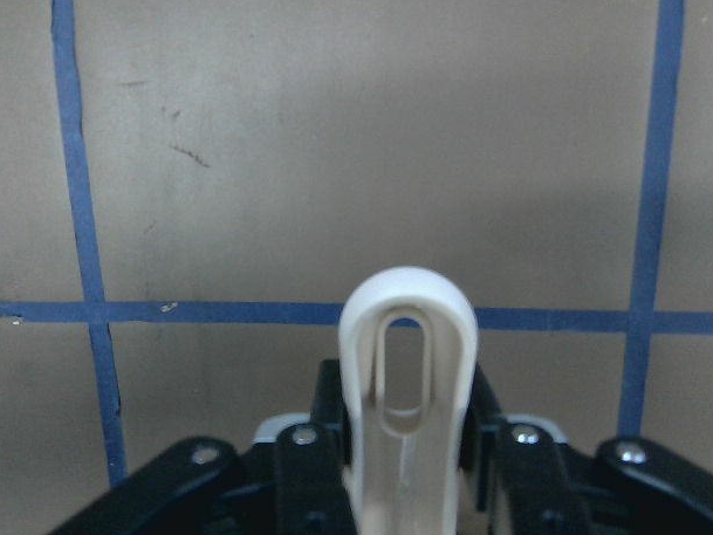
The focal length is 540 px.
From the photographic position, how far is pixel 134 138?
23.2 centimetres

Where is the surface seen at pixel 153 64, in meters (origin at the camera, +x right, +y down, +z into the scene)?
(-0.084, -0.085, 0.226)

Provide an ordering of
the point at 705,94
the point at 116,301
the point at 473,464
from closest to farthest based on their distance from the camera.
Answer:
the point at 473,464 < the point at 705,94 < the point at 116,301

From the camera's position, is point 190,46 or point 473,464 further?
point 190,46

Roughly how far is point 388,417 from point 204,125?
147 mm

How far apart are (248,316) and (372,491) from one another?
11.0cm

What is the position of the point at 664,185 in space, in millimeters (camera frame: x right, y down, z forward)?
(122, -32, 213)

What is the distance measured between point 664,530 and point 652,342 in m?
0.146

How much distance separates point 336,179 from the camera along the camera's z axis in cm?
22.7

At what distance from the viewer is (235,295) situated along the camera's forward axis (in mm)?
240

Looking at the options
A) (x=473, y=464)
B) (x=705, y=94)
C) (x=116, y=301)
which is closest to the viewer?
(x=473, y=464)

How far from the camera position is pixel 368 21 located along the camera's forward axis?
0.703 ft

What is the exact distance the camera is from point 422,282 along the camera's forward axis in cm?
12.3

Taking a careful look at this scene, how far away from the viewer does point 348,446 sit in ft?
0.437

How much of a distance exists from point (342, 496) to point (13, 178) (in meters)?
0.227

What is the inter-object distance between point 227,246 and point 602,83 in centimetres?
16.6

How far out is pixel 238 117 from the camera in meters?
0.226

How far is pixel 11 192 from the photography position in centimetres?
24.2

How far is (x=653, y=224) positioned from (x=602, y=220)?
0.020 meters

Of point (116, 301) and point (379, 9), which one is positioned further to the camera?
point (116, 301)

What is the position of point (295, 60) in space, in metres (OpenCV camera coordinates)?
(-0.025, -0.084, 0.220)

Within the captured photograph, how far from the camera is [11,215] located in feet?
0.801
